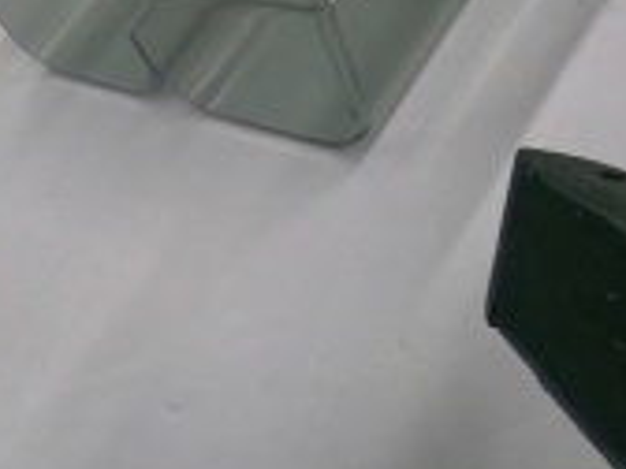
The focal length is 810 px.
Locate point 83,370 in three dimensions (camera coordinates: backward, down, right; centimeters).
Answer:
(-17.0, 3.0, -5.0)

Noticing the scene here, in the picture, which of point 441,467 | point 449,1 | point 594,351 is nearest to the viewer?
point 594,351

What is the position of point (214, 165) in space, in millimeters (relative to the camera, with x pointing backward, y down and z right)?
(-192, -16, -24)

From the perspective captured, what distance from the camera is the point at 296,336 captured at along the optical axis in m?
0.161

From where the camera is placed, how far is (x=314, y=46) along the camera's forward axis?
151 millimetres

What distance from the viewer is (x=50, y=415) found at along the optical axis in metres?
0.166

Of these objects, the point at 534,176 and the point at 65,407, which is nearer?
the point at 534,176

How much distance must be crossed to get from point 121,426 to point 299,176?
0.219 feet

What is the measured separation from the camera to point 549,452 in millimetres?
137

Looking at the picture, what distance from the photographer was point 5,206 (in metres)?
0.206

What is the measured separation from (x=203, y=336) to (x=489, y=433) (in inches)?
2.31

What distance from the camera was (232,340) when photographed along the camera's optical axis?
0.164m

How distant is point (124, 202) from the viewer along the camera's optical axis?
0.194 m

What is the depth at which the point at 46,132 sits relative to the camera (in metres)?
0.219

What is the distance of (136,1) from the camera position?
17.0 cm

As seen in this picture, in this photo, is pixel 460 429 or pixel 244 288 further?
pixel 244 288

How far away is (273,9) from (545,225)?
0.232 ft

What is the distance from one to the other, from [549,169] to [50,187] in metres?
0.142

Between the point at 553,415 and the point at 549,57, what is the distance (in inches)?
3.07

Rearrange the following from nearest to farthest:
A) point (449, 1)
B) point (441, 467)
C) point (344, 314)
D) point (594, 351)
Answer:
point (594, 351), point (441, 467), point (344, 314), point (449, 1)

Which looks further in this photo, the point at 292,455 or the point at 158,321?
the point at 158,321

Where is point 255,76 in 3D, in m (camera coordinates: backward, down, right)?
(-0.173, -0.033, -0.013)
